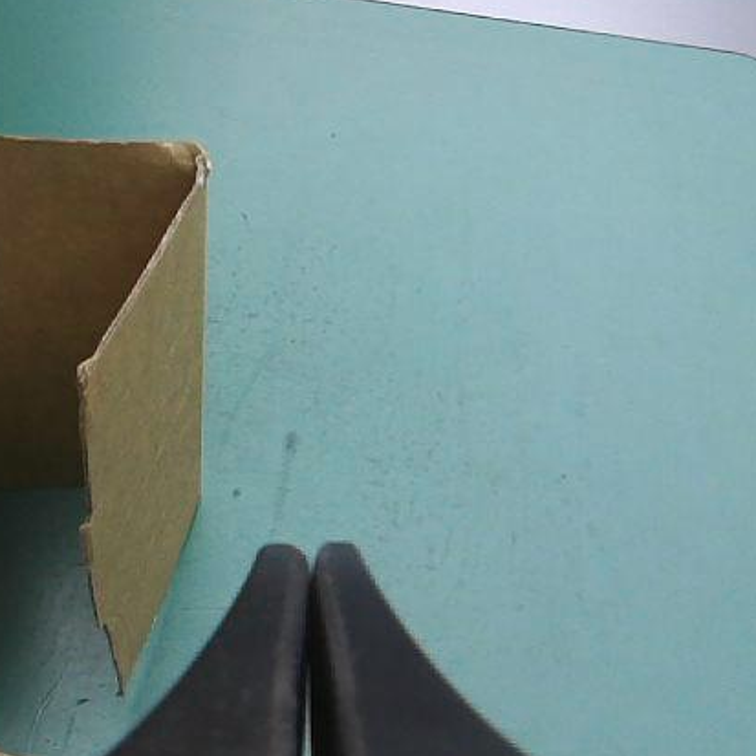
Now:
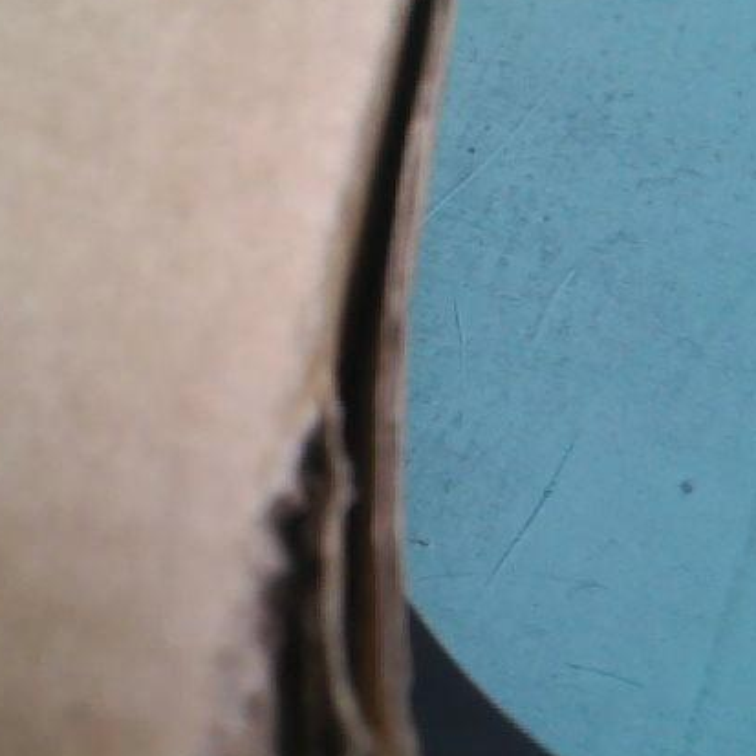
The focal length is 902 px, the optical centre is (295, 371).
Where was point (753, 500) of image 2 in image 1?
[274, 491]
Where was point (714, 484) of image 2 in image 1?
[252, 487]
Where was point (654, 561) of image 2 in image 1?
[224, 537]
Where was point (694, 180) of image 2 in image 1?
[216, 325]
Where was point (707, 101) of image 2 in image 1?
[217, 282]
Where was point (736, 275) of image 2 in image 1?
[247, 372]
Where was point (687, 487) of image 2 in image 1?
[237, 493]
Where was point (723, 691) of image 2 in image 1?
hidden
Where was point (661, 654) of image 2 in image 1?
[235, 587]
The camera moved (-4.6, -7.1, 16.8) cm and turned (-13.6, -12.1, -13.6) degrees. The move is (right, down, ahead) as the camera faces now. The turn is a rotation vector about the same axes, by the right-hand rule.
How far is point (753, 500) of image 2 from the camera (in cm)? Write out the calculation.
Same point in image 1: (274, 491)
Lens distortion: small
Without the rotation = (274, 491) rotated by (13.6, 12.1, 13.6) degrees = (463, 292)
Shift in x = 463 - 753 = -290 px
Pixels from centre = 463 - 295 = 168 px
Depth = (focal length * move right - pixels from centre * move ahead) / shift = (902 * (-4.6) - 168 * 16.8) / (-290) = (-4149.2 - 2822.4) / (-290) = -6971.6 / (-290) = 24.0 cm
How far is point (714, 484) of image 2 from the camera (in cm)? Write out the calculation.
Same point in image 1: (252, 487)
Lens distortion: small
Without the rotation = (252, 487) rotated by (13.6, 12.1, 13.6) degrees = (442, 283)
Shift in x = 442 - 714 = -272 px
Pixels from centre = 442 - 295 = 147 px
Depth = (focal length * move right - pixels from centre * move ahead) / shift = (902 * (-4.6) - 147 * 16.8) / (-272) = (-4149.2 - 2469.6) / (-272) = -6618.8 / (-272) = 24.3 cm
